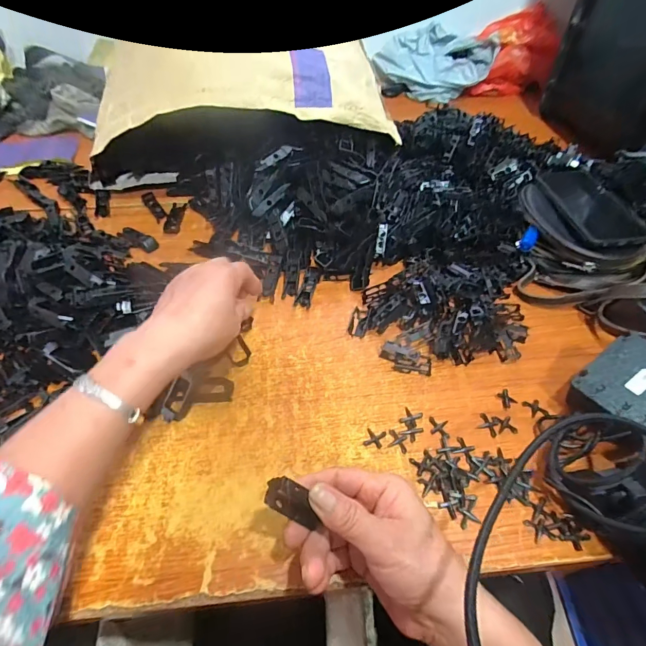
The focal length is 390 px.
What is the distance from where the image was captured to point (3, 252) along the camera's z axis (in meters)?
0.445

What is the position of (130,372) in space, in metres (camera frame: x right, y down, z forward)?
(-0.133, 0.034, 0.272)

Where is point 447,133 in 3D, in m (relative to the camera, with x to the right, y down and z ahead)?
(0.193, -0.293, 0.612)

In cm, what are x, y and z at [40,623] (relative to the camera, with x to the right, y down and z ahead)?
(-15.2, 16.2, 21.2)

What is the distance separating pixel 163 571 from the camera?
295 millimetres

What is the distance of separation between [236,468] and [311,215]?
0.330m

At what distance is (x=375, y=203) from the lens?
0.530m

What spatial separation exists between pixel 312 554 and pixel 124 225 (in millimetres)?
507

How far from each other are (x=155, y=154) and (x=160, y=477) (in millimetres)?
481

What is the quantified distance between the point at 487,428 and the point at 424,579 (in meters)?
0.175

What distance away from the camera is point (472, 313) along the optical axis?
0.441 meters

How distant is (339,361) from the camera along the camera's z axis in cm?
42.3

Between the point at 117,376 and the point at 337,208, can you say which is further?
the point at 337,208

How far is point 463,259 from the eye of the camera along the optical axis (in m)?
0.509

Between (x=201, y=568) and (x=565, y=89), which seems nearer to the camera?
(x=201, y=568)

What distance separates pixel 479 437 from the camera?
0.367 meters

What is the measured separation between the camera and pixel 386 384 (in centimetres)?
40.6

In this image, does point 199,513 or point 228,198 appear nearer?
point 199,513

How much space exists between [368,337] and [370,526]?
222 mm

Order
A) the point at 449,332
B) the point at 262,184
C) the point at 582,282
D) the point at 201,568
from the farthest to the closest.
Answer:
the point at 262,184
the point at 582,282
the point at 449,332
the point at 201,568

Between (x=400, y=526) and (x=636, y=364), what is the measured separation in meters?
0.264

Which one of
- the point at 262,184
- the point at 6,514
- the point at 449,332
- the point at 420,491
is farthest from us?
the point at 262,184

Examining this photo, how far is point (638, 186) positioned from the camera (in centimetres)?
52.4
